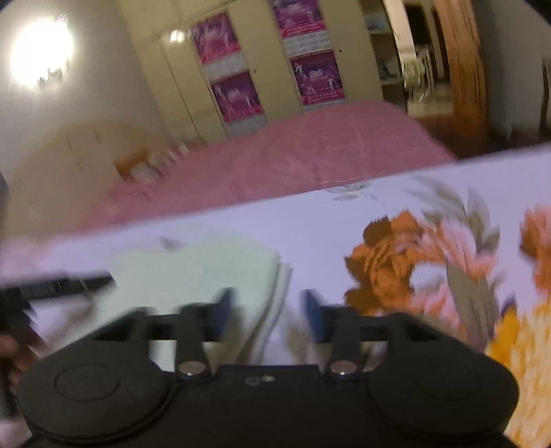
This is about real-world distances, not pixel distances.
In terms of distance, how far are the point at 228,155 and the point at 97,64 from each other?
57.21 inches

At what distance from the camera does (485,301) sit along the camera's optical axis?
0.13 m

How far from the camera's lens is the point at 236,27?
1.63m

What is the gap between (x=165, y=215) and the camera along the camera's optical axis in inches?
43.22

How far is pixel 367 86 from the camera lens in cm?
188.4

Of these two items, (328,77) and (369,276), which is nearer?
(369,276)

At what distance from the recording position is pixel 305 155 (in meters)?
1.05

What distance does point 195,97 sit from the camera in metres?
2.08

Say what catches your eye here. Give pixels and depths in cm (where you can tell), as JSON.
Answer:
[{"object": "cloth", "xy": [206, 272]}, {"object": "cream wardrobe", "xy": [261, 62], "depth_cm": 183.7}]

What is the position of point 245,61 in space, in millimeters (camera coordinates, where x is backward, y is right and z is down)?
(-1843, -223, -1513)

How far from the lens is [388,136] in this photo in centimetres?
100.1

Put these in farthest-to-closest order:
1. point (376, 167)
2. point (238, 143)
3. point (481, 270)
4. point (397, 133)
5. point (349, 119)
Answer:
point (238, 143)
point (349, 119)
point (397, 133)
point (376, 167)
point (481, 270)

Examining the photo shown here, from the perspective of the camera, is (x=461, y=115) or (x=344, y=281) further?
(x=461, y=115)

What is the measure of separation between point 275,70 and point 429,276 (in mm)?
2255

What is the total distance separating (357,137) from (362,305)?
1.09m

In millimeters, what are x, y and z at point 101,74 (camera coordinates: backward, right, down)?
(-1412, -1367, -1304)

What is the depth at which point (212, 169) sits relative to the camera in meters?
1.39

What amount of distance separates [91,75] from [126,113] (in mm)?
502
